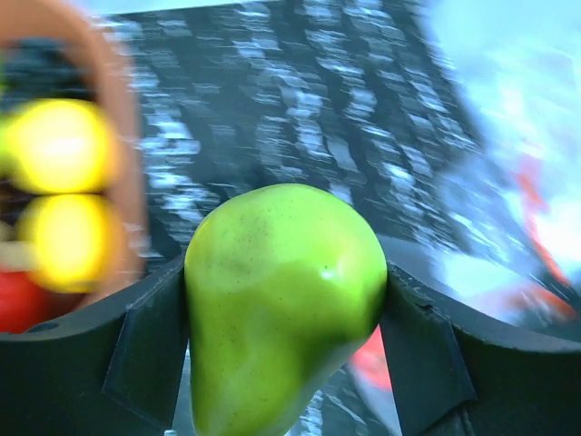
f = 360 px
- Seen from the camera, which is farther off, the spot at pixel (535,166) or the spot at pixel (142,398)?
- the spot at pixel (535,166)
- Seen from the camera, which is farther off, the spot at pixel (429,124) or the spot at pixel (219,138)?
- the spot at pixel (429,124)
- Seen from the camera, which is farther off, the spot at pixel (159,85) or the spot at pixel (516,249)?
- the spot at pixel (516,249)
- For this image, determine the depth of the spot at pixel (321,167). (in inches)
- 20.9 inches
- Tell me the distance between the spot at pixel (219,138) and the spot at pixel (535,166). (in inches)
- 23.2 inches
